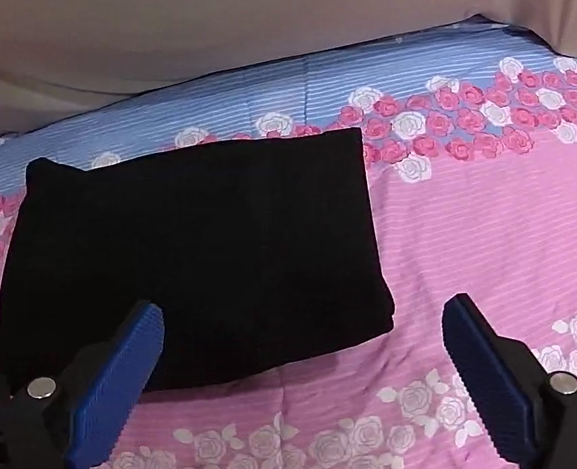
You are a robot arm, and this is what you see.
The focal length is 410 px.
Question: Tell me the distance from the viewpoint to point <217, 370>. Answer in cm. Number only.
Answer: 25.1

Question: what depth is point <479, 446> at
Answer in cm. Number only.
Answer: 24.7

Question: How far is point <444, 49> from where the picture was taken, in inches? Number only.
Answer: 17.0

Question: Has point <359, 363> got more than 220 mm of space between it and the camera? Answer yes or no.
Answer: Yes

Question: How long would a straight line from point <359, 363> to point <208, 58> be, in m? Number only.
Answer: 0.346

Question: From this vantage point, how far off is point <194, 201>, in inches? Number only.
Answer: 13.0

